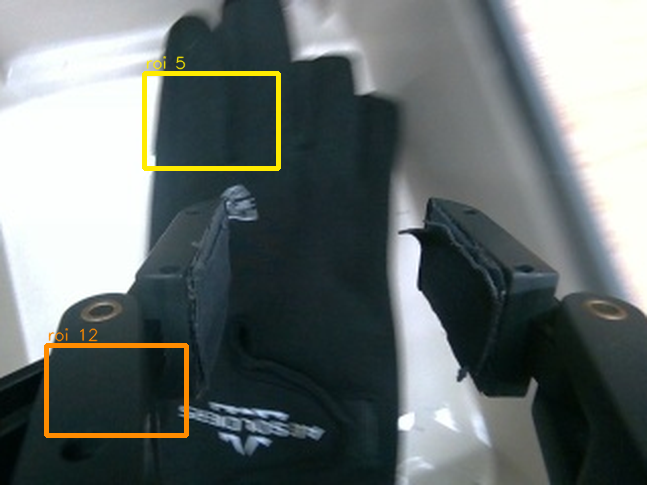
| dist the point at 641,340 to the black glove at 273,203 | 12.4 centimeters |
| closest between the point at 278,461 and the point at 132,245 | the point at 278,461 |
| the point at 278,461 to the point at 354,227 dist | 8.9 centimeters |
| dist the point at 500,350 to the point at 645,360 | 2.3 centimeters |
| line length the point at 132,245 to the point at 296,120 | 8.8 centimeters |
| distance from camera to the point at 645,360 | 6.4 centimeters |
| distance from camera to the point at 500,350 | 8.2 centimeters |
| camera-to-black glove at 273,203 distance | 16.8 centimeters |
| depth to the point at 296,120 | 17.4 centimeters |
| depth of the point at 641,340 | 6.8 centimeters |
